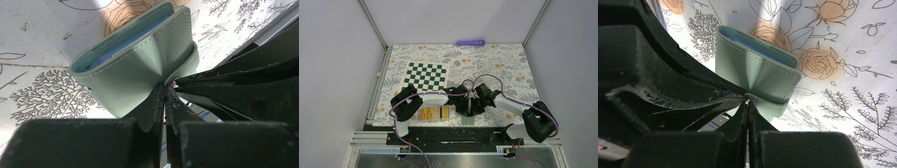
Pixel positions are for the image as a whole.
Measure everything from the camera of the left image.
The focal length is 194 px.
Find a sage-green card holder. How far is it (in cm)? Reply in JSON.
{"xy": [132, 67], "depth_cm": 12.2}
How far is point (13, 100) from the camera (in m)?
0.103
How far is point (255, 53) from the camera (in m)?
0.091
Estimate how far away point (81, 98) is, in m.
0.130
